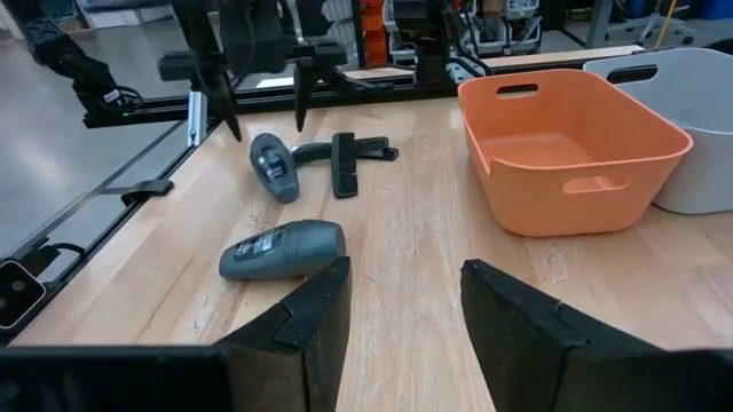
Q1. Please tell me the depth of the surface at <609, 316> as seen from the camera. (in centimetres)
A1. Roughly 24.6 centimeters from the viewpoint.

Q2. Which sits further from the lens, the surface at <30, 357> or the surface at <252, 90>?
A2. My answer is the surface at <252, 90>.

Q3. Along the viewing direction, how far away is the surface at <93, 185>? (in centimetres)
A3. Depth: 208.1 centimeters.

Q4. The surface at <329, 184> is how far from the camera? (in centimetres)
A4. Around 42.0 centimeters.

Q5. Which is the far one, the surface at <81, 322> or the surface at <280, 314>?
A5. Probably the surface at <81, 322>.

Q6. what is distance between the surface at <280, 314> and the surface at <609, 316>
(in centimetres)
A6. It's about 25.6 centimeters.

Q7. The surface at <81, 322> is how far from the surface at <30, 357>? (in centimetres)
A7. About 33.8 centimeters apart.

